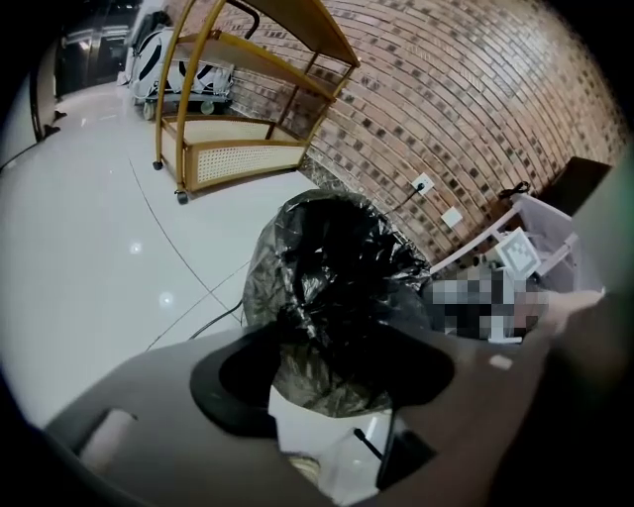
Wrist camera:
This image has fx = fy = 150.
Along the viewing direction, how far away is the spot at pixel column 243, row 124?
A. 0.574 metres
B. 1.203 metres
A
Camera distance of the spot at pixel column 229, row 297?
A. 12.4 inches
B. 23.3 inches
A
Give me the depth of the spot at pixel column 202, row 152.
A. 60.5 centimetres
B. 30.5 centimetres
B
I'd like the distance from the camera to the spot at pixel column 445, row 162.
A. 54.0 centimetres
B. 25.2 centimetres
A
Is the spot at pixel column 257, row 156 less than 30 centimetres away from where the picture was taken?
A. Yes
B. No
B
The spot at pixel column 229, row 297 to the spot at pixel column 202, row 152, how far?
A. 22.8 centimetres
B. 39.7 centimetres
B
